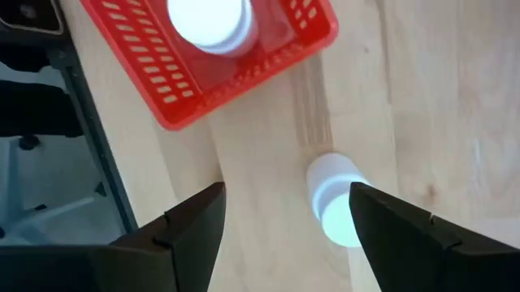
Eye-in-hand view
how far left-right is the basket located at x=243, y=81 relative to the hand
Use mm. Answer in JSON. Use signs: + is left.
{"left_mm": 20}
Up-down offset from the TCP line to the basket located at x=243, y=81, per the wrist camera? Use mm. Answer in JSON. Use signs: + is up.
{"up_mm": 38}
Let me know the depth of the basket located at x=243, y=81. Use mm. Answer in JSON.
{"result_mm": 153}
